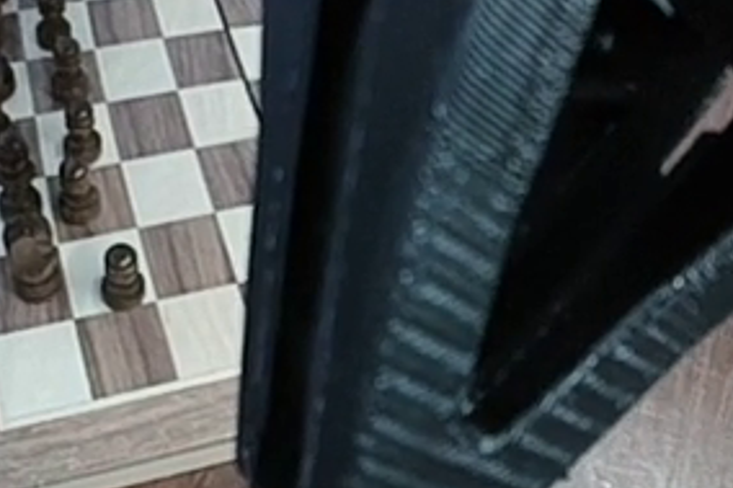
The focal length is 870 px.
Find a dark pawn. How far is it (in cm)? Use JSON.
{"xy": [120, 287], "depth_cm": 28.6}
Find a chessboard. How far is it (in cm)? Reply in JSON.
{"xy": [68, 393], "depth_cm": 26.9}
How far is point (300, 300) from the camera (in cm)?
8.0
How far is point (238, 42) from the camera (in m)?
0.367
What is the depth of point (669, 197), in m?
0.081
